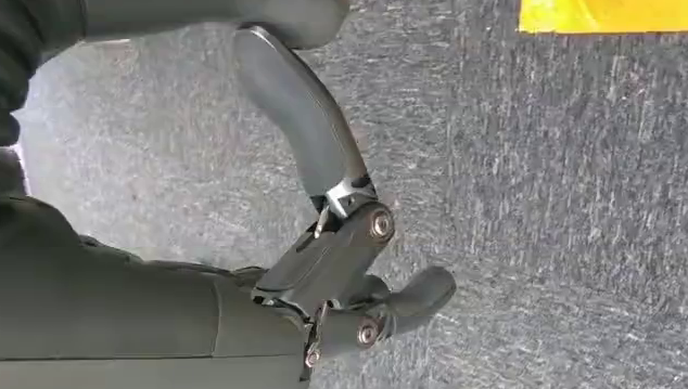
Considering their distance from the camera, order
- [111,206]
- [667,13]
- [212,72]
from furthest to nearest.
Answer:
[111,206] → [212,72] → [667,13]

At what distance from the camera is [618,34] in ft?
1.656

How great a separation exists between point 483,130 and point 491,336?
31.5cm

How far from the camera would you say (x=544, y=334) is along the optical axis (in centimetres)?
64.2

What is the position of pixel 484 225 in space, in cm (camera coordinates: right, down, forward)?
(20.4, 4.6, 67.2)

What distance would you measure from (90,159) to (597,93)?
1676 mm

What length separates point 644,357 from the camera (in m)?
0.557

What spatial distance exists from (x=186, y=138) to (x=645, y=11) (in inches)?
40.07

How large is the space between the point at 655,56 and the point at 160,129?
3.783 feet

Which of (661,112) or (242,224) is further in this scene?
(242,224)

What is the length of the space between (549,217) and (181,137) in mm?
941

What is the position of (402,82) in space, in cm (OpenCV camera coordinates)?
(8.8, -16.8, 71.3)

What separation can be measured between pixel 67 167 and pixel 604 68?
195.8 centimetres

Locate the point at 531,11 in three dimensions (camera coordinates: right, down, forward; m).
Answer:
(0.224, -0.218, 0.560)

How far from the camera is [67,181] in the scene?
1949mm

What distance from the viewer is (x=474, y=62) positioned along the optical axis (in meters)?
0.626

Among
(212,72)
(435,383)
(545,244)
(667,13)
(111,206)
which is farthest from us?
(111,206)

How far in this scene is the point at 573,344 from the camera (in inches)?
24.30

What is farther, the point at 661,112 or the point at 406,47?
the point at 406,47

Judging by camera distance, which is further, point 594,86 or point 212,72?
point 212,72

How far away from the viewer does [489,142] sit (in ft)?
2.089

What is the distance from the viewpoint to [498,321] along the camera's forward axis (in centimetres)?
68.9

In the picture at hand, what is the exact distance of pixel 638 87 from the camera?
0.503 metres
